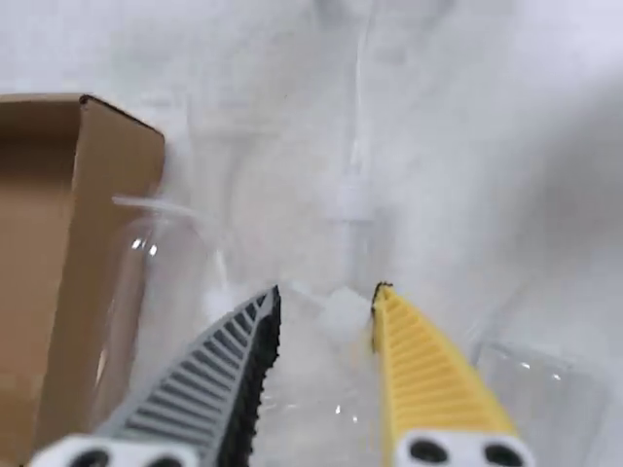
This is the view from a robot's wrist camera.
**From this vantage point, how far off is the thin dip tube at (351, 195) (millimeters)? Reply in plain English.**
The thin dip tube at (351, 195) is at a depth of 195 millimeters.

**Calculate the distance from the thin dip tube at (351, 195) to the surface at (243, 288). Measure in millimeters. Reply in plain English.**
The real-world distance between the thin dip tube at (351, 195) and the surface at (243, 288) is approximately 68 millimeters.

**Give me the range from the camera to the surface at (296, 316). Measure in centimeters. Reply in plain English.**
In this image, the depth of the surface at (296, 316) is roughly 20.0 centimeters.

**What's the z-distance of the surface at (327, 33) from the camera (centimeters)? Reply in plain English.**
The surface at (327, 33) is at a depth of 20.4 centimeters.

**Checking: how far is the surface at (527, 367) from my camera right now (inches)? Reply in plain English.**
Relative to the camera, the surface at (527, 367) sits at a depth of 6.4 inches.

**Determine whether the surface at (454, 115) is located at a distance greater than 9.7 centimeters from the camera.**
Yes

